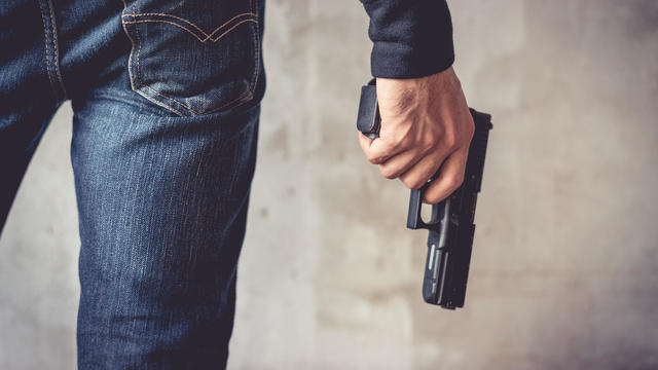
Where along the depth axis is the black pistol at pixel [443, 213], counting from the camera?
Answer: I'd estimate 50 cm.
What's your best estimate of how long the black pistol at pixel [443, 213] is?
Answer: Looks like 21 cm.
